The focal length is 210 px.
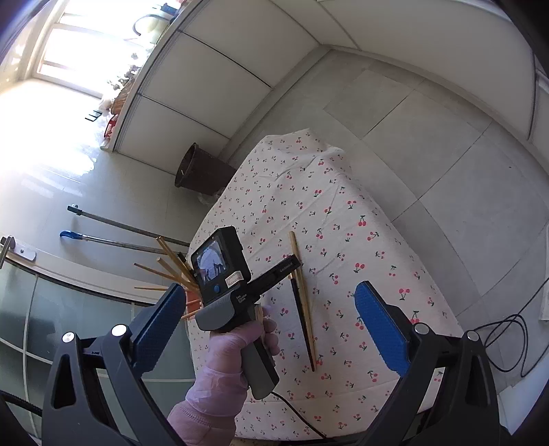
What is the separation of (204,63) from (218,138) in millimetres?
478

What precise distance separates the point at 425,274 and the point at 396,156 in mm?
433

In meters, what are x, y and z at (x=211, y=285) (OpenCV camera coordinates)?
(-0.077, 0.077, 0.260)

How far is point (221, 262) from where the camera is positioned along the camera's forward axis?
256 millimetres

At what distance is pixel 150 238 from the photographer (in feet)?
2.90

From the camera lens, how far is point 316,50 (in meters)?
0.88

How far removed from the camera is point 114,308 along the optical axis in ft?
1.64

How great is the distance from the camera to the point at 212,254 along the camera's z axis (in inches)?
10.68

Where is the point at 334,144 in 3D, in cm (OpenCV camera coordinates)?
(23.4, -30.4, 71.9)

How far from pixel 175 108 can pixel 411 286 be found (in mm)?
1255

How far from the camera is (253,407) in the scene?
0.31 m

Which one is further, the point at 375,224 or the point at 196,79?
the point at 196,79

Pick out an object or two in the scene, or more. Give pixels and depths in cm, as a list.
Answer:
- grey tiled floor [428, 137]: 44.5 cm
- dark bin [202, 171]: 103.5 cm

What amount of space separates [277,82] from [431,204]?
103.4 cm

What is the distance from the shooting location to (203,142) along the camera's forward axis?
1.17 m

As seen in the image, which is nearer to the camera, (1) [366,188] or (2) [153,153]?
(1) [366,188]

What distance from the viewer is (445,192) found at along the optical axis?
1.288 ft

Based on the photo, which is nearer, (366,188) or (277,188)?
(277,188)
